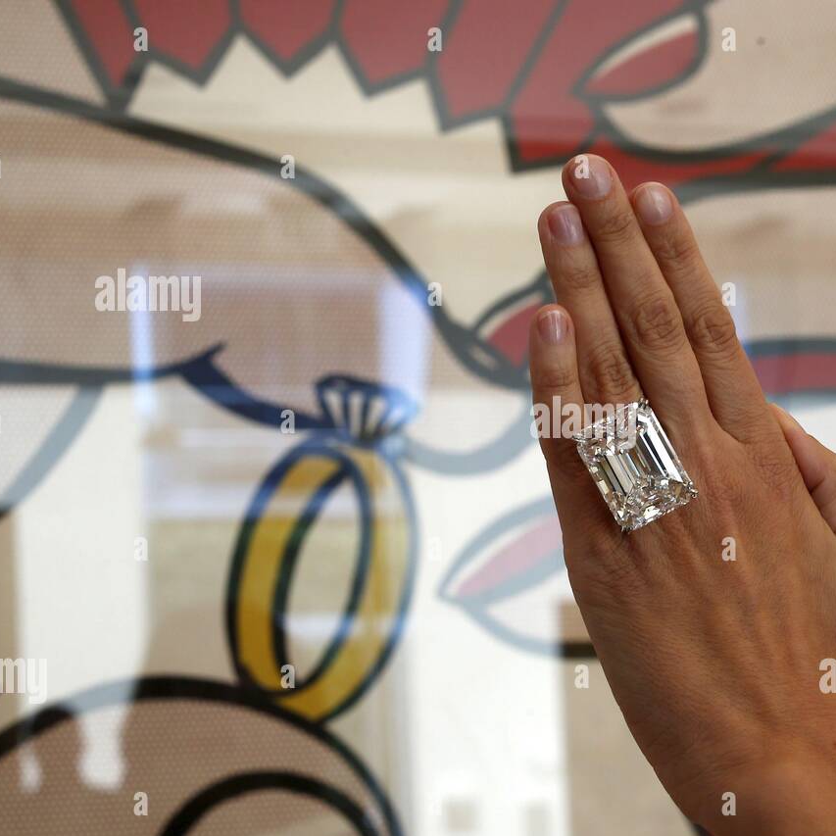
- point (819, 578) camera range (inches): 15.8
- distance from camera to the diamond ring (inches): 14.7
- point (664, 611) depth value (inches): 15.2
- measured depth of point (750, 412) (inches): 15.7
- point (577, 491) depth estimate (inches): 15.1
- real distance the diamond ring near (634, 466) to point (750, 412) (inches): 1.7
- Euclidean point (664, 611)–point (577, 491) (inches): 1.6
